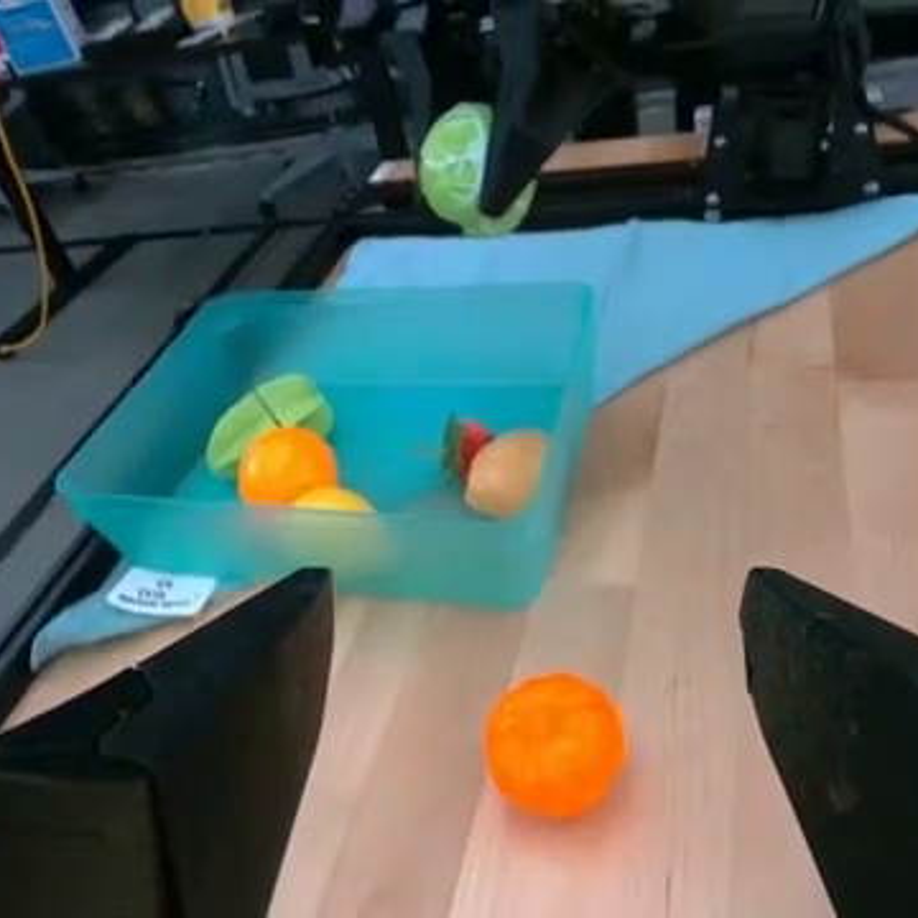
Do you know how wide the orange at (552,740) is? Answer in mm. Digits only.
50
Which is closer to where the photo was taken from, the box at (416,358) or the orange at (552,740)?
orange
